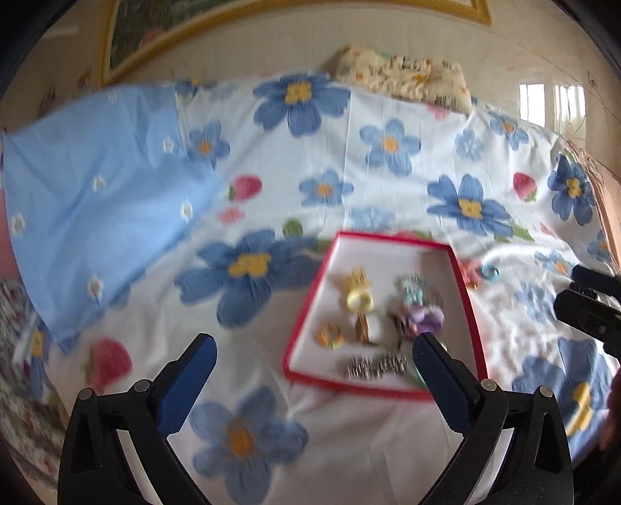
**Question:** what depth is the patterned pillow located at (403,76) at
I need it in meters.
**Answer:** It's 0.546 m away.

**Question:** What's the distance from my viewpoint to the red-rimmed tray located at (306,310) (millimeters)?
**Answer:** Close to 328 mm.

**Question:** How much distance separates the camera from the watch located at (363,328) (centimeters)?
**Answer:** Looks like 29.5 cm.

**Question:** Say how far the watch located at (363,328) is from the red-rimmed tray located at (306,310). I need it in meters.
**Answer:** About 0.081 m.

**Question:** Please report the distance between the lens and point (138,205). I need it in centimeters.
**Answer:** Approximately 47.2 cm.

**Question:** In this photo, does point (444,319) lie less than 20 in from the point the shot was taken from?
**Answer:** yes

